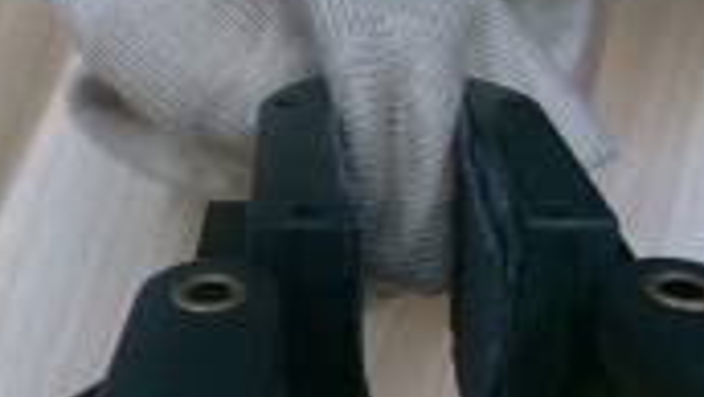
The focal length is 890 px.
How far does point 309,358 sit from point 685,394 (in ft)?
0.110

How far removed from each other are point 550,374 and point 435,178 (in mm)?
28

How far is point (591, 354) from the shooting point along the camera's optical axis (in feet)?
0.275

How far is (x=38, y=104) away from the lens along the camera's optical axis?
0.195m

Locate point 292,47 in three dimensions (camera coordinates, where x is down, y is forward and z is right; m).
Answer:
(-0.020, 0.114, -0.008)

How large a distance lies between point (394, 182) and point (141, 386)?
0.047 metres

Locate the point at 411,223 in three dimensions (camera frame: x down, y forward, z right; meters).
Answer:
(0.003, 0.106, 0.007)

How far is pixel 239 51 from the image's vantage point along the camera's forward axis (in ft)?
0.372

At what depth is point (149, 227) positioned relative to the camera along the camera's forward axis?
0.605ft

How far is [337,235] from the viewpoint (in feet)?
0.268

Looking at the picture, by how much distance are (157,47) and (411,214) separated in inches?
1.50

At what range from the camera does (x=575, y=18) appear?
0.626 ft

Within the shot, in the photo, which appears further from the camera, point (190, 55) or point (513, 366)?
point (190, 55)

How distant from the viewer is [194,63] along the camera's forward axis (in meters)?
0.113

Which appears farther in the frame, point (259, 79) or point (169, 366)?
point (259, 79)

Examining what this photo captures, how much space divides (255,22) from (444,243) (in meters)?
0.037

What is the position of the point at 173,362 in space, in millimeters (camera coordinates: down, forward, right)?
(12, 68, -14)

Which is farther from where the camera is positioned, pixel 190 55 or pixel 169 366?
pixel 190 55

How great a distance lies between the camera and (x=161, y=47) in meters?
0.111

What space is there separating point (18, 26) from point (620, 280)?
0.543ft

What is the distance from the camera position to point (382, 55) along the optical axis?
101mm
